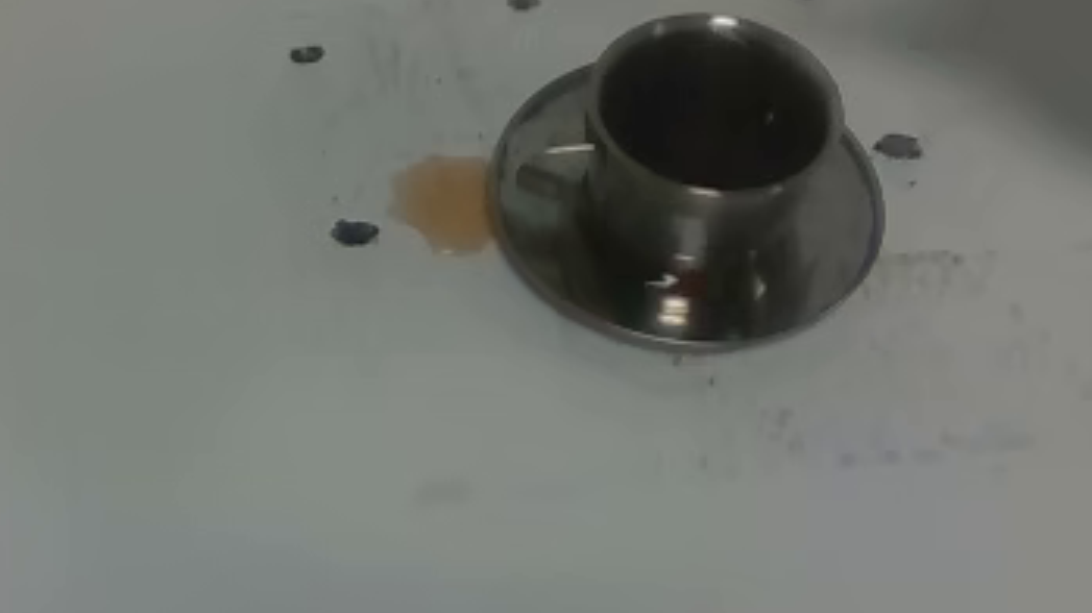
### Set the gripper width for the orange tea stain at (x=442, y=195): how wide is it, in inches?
About 0.9 in

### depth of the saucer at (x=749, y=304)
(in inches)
About 17.0 in

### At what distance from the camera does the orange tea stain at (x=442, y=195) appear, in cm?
About 46.3 cm

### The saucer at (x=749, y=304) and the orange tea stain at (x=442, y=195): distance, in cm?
About 7.9 cm

